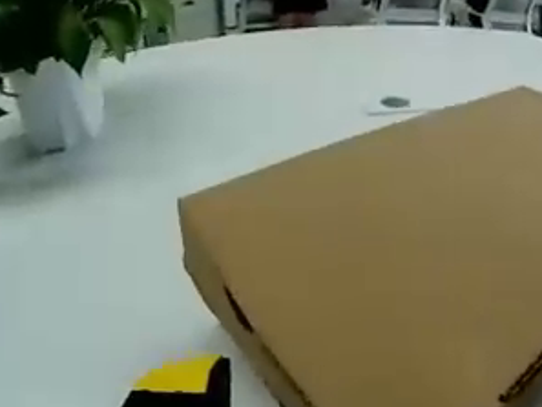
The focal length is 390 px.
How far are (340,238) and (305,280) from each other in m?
0.024

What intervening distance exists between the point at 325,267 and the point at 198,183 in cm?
26.1

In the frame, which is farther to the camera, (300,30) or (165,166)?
(300,30)

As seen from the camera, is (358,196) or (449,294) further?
(358,196)

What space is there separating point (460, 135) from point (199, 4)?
303.5 centimetres

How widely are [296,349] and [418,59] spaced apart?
69.1 centimetres

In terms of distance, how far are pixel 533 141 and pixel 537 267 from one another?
0.111 m

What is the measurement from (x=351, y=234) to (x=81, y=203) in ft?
1.087

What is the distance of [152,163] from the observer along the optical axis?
0.423m

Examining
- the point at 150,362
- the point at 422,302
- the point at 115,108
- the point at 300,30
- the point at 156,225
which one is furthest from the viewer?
the point at 300,30

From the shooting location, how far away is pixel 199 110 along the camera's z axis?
532mm

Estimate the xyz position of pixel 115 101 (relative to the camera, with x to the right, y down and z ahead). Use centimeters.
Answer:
(-28.9, -17.0, 63.6)

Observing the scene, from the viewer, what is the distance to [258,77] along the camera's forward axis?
631 mm

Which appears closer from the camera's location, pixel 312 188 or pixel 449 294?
pixel 449 294

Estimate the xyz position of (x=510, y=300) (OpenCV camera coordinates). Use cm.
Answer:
(7.7, 3.4, 10.7)

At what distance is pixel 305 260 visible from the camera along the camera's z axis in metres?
0.137

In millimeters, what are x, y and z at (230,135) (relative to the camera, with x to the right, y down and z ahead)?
(-49, -77, 451)

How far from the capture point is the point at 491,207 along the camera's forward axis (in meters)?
0.145

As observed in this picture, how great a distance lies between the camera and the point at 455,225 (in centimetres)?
14.0

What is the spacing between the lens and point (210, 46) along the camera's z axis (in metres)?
0.892

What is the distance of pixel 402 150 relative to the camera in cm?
18.7

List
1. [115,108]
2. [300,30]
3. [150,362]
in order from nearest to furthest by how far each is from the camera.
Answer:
1. [150,362]
2. [115,108]
3. [300,30]

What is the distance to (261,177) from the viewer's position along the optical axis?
0.182 meters
